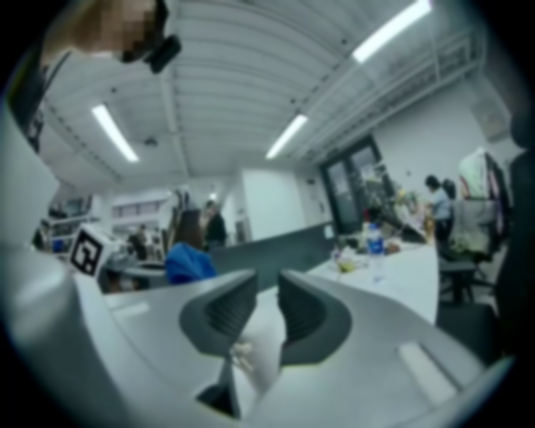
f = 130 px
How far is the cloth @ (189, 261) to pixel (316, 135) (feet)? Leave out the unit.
10.0

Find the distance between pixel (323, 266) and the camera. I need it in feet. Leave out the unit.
2.3

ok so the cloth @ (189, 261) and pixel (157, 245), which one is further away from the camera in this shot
pixel (157, 245)

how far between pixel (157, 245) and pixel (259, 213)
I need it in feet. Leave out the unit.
15.0

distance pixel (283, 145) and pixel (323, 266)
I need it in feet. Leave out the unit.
7.0

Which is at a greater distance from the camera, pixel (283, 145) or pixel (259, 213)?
pixel (259, 213)

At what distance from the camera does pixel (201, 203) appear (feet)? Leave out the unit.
14.4

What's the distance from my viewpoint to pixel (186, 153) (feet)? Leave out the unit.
7.8

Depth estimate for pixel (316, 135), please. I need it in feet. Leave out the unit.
8.0

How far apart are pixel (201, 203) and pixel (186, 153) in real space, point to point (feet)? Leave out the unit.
7.7

